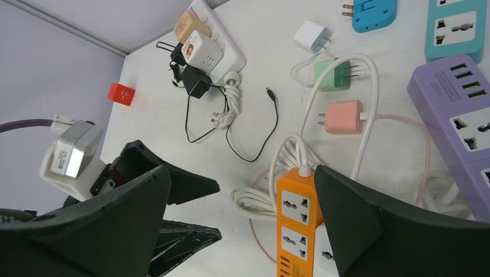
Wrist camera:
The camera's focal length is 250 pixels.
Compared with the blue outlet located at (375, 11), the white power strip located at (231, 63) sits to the left in the photo.
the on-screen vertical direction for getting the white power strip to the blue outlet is up
